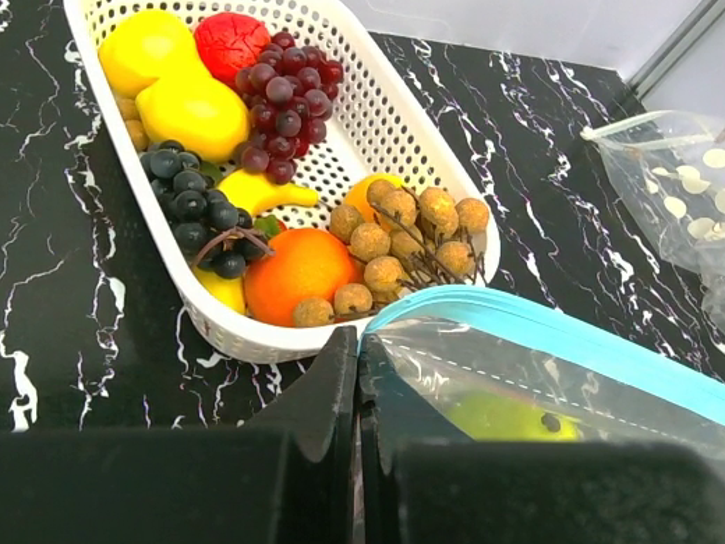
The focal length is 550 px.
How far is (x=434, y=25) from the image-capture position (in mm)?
686

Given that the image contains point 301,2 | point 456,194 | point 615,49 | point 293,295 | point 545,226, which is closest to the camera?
point 293,295

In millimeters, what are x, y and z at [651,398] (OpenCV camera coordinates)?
(98, 43, 181)

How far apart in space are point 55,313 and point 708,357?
59.1 centimetres

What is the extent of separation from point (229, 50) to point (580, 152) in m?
0.449

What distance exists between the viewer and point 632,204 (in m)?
0.645

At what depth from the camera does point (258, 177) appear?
1.349ft

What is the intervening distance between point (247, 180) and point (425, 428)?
346 mm

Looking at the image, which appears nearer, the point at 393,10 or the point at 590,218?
the point at 590,218

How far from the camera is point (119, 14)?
0.434 metres

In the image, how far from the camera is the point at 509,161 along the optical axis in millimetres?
614

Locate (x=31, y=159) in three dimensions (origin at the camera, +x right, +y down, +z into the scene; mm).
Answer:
(-242, -82, 397)

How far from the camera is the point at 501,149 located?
0.619 m

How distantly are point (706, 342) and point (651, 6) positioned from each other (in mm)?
501

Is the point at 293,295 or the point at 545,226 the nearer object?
the point at 293,295

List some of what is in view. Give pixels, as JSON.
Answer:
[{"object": "zipper", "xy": [589, 346]}]

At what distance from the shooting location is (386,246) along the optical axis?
33.8 cm

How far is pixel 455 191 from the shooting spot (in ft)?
1.397
